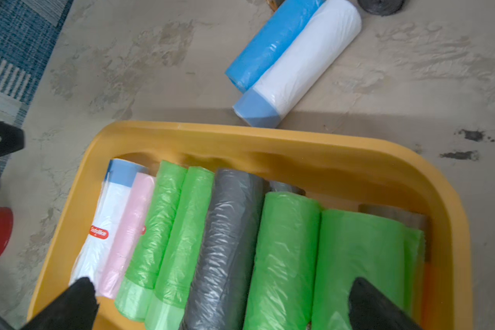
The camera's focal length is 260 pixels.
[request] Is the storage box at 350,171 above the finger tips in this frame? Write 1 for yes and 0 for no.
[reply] 1
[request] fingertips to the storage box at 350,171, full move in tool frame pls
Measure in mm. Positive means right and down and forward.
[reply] [+107, +23, +125]
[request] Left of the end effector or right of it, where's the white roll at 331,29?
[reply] right
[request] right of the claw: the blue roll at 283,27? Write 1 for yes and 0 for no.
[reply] 1
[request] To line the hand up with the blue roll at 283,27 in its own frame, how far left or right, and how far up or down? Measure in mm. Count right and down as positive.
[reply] [+66, -75]
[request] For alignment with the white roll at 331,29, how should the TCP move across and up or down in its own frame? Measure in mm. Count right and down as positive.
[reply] [+108, -75]
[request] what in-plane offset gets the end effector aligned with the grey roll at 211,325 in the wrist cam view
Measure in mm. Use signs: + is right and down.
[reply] [-7, +86]
